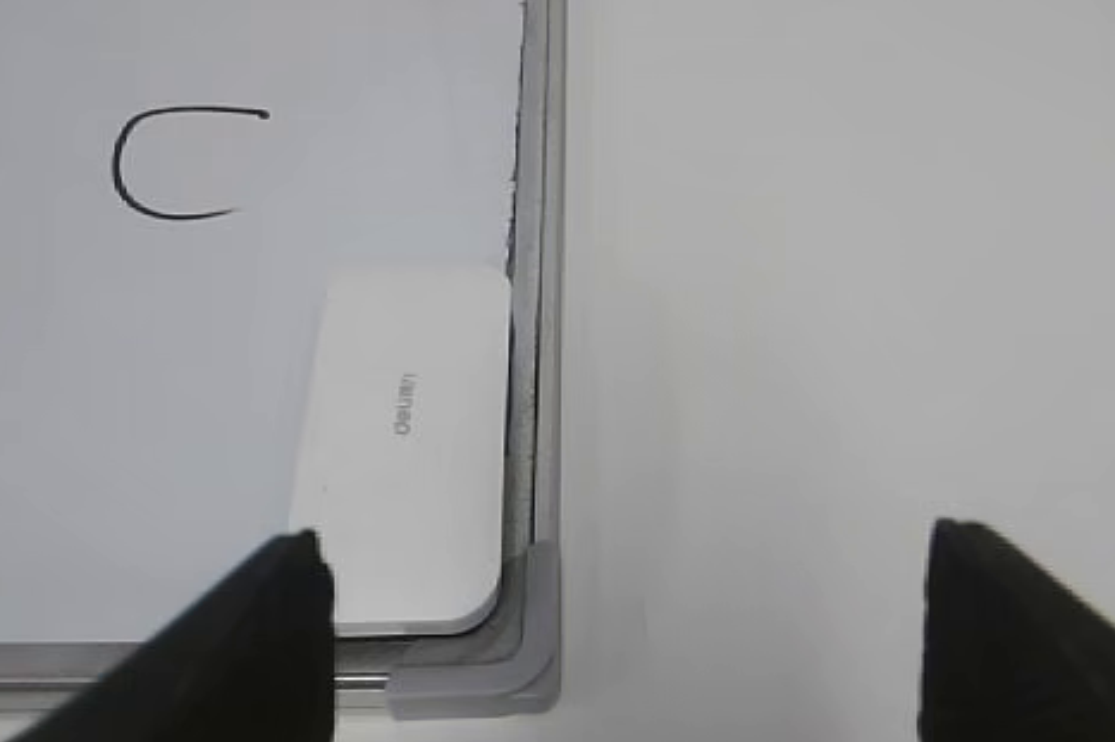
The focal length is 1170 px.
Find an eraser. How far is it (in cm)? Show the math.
Pixel: (404, 442)
Endpoints: (301, 446), (501, 453)
Size in pixels = sqrt((501 - 301)^2 + (453 - 446)^2) = 200 px
Physical size ≈ 6.0 cm
Depth = focal length * physical size / size in pixels = 1170 * 6.0 / 200 = 35.1 cm
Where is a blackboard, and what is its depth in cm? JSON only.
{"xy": [15, 433], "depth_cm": 38.1}
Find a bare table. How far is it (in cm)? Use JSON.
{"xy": [875, 192], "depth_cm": 47.0}
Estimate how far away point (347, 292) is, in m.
0.40
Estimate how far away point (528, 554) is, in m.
0.36
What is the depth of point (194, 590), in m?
0.35
